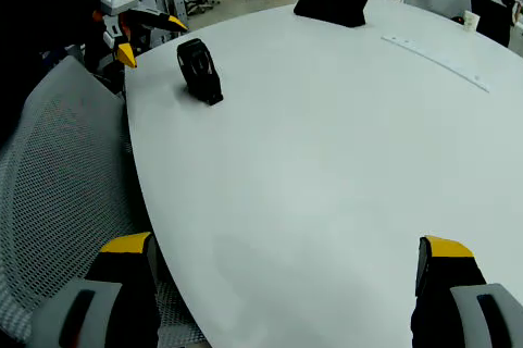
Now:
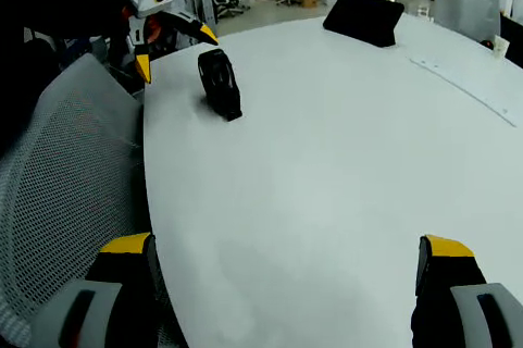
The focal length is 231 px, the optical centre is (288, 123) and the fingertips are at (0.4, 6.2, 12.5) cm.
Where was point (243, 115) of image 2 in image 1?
[225, 98]
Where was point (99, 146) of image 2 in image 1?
[89, 141]
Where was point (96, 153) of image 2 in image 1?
[86, 148]
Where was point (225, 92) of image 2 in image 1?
[205, 79]
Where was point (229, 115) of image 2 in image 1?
[211, 100]
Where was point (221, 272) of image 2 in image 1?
[219, 267]
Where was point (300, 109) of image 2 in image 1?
[279, 89]
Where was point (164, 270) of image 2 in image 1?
[165, 261]
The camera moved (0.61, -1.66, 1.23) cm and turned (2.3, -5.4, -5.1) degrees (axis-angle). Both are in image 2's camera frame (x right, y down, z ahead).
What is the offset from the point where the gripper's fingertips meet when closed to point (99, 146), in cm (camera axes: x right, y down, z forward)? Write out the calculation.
Match in image 1: (89, 141)
Lens distortion: too large to triangulate
Estimated depth ≈ 22.3 cm
Right of the camera ≈ -24.4 cm
Down from the camera ≈ 2.9 cm
Offset = (right, down, depth) - fingertips = (-24.4, 2.9, 22.3) - (0.4, 6.2, 12.5) = (-24.8, -3.3, 9.8) cm
If I closed now, would that point be between the fingertips? no
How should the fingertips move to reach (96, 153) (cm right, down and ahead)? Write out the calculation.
Match in image 1: (86, 148)
Lens distortion: too large to triangulate
Estimated depth ≈ 21.0 cm
Right of the camera ≈ -23.8 cm
Down from the camera ≈ 3.7 cm
Offset = (right, down, depth) - fingertips = (-23.8, 3.7, 21.0) - (0.4, 6.2, 12.5) = (-24.2, -2.5, 8.5) cm
If I closed now, would that point be between the fingertips? no
